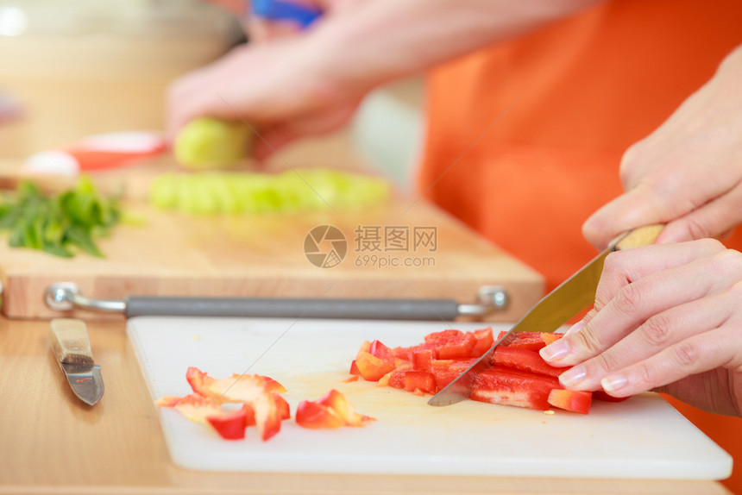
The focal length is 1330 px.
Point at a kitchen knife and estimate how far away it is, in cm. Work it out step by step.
Position in the image: (550, 310)
Endpoints: (430, 404), (663, 225)
Size in pixels = √((663 - 430)² + (404 - 225)²) = 294 px
True size ≈ 16.5 cm
Depth = focal length × true size / size in pixels = 1330 × 16.5 / 294 = 74.6 cm
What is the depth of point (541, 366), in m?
0.706
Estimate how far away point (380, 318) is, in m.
0.884
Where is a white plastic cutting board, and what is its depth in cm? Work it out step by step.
Position in the image: (404, 412)
Endpoints: (141, 365), (727, 464)
Size in pixels = √((727 - 141)² + (464 - 365)²) = 594 px
True size ≈ 30.1 cm
Depth = focal length × true size / size in pixels = 1330 × 30.1 / 594 = 67.4 cm
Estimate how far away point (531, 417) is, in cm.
69.0
